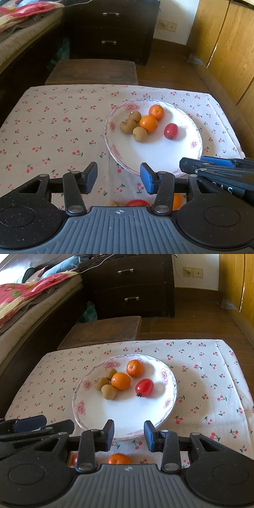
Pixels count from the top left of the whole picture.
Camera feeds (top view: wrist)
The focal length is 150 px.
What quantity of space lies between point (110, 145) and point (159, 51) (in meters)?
1.27

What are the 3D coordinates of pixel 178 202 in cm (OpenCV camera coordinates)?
(7.9, 11.3, 19.0)

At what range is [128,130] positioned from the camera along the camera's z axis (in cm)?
26.8

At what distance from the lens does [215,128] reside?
32.7 cm

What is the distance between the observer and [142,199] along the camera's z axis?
0.21 metres

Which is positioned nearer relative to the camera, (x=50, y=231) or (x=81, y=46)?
(x=50, y=231)

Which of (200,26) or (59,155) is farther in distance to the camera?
(200,26)

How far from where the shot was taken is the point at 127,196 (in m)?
0.21

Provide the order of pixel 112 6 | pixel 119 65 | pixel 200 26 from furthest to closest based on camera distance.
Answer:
pixel 200 26 → pixel 112 6 → pixel 119 65

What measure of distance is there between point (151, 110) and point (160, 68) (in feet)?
2.76

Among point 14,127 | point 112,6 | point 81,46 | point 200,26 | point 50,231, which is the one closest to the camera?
point 50,231

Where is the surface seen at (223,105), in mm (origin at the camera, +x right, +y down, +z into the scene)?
(636, -147, 800)

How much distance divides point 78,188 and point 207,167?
4.85 inches

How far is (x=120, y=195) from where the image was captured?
209 millimetres

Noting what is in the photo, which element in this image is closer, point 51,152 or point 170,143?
point 51,152

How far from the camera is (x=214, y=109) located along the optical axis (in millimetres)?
374

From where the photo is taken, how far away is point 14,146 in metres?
0.23

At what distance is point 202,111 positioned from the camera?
0.36 m

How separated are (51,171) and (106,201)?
103 millimetres

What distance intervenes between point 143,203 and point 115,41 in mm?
926

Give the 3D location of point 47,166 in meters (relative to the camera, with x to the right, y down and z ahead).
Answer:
(-0.135, 0.067, 0.218)

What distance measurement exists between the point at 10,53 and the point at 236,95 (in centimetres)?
106.0

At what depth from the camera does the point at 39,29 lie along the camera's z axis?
408 mm
